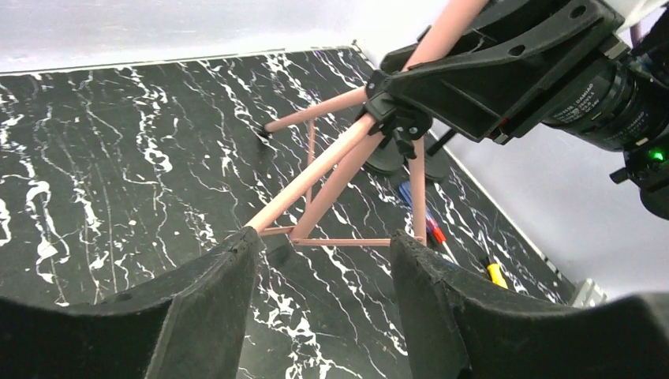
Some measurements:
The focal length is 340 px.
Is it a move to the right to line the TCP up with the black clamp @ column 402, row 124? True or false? true
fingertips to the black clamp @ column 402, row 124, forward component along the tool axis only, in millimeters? 114 mm
